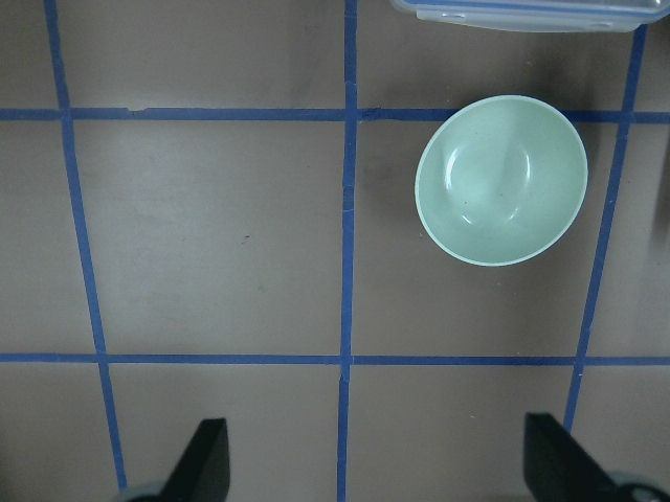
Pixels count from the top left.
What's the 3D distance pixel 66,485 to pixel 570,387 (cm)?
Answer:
56.1 cm
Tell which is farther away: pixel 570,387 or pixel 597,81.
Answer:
pixel 570,387
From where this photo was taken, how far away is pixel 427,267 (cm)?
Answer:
45.9 cm
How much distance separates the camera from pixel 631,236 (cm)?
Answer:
45.1 cm
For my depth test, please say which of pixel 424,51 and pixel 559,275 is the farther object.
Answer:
pixel 559,275
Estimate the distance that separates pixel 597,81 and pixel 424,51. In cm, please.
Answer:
15.0 cm
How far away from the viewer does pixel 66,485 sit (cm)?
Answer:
54.0 cm
